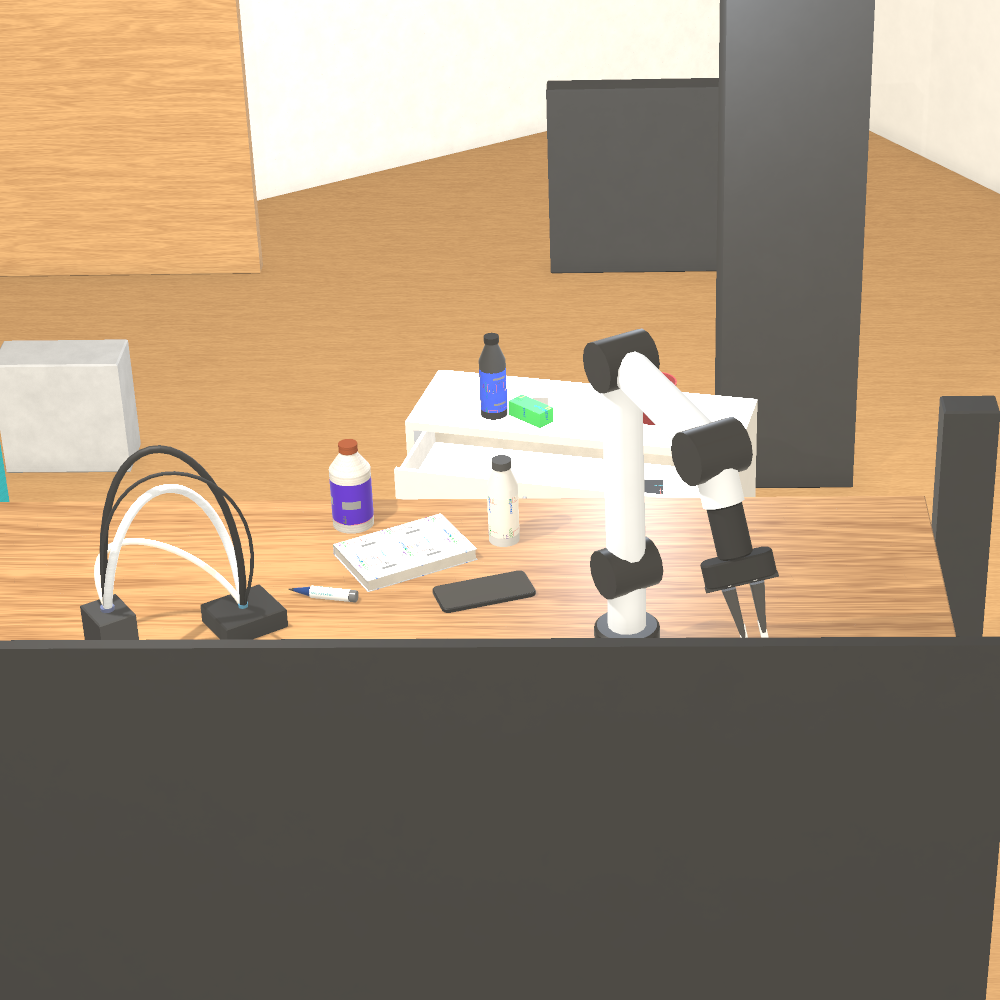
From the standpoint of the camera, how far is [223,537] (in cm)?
347.1

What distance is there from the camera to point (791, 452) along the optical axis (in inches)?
207.98

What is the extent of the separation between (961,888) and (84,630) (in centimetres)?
127.5

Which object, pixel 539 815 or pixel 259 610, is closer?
pixel 539 815

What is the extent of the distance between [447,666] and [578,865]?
0.35 meters

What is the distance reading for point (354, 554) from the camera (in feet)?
11.95

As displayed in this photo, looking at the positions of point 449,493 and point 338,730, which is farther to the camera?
point 449,493

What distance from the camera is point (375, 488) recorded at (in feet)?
17.70

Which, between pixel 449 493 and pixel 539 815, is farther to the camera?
pixel 449 493

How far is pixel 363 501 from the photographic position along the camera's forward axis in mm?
3715

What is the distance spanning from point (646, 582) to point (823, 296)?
1885 mm

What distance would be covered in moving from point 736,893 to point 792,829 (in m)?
0.13

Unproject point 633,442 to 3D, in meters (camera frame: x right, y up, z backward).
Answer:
(0.183, 0.079, -3.249)

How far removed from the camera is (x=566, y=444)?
464.0 cm

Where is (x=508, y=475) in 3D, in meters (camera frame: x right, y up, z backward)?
(0.013, 0.038, -3.636)

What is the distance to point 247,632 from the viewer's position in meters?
3.47

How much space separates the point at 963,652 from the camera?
2955mm
